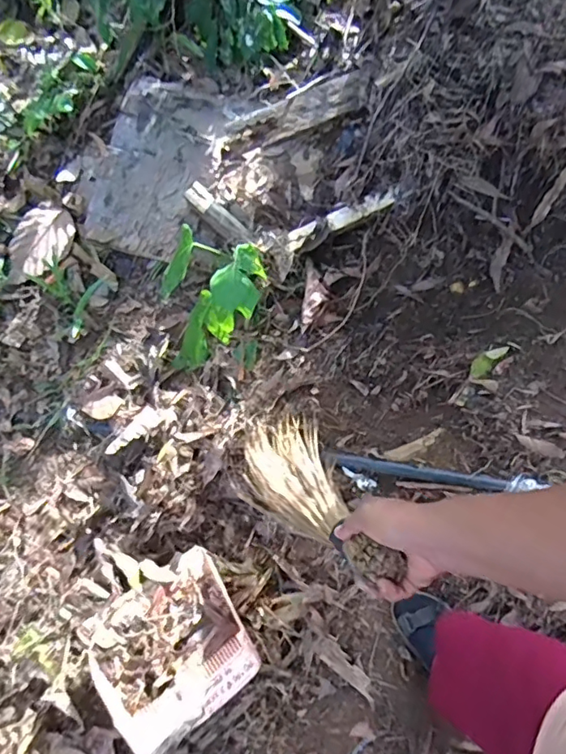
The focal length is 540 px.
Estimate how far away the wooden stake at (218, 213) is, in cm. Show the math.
Opposite edges: (191, 185), (250, 242)
Real size ≈ 20.1 cm
Apparent size = √((250 − 191)² + (242 − 185)²) = 82 px
Distance from the camera = focal length × real size ÷ apparent size = 540 × 20.1 ÷ 82 = 132.4 cm
